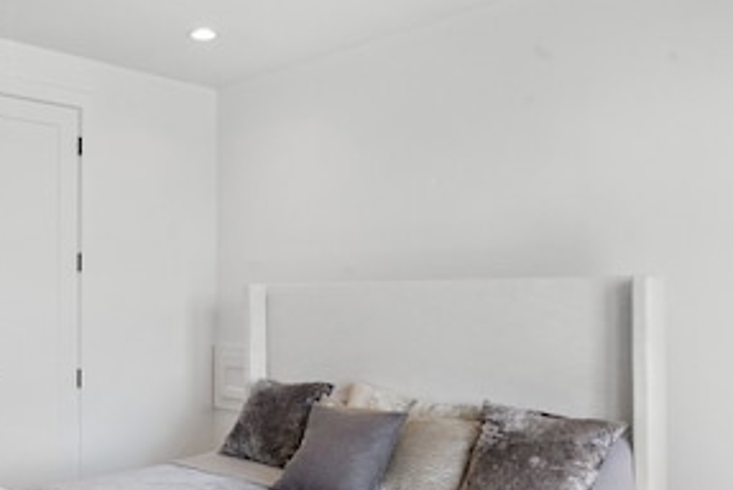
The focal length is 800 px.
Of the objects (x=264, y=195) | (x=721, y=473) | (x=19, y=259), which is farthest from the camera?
(x=264, y=195)

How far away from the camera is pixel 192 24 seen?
378 centimetres

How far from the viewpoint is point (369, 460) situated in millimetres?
2923

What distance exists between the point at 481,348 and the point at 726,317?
86 cm

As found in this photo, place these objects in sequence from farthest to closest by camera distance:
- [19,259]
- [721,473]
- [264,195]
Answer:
[264,195] → [19,259] → [721,473]

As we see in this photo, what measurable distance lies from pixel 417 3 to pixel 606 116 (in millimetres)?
950

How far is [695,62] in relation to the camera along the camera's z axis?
3.27 metres

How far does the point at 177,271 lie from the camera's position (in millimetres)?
4676

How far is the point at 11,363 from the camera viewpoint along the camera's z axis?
3808 mm

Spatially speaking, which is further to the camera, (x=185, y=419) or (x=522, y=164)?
(x=185, y=419)

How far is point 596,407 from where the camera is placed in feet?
10.4

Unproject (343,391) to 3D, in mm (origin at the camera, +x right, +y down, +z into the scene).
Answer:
(-117, 642, 3522)

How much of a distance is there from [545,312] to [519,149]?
2.60 ft

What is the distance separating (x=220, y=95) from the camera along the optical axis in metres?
4.95

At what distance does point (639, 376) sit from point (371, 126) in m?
1.82

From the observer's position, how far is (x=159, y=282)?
15.0ft

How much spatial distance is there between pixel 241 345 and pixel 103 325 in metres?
0.85

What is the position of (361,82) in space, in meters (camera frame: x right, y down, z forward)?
(-0.05, -0.83, 4.25)

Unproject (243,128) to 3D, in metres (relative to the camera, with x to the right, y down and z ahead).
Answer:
(-0.75, -0.70, 4.79)

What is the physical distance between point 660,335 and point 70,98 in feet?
9.88

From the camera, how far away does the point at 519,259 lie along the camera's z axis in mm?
3653

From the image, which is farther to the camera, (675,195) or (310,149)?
(310,149)

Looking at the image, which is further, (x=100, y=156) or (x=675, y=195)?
(x=100, y=156)
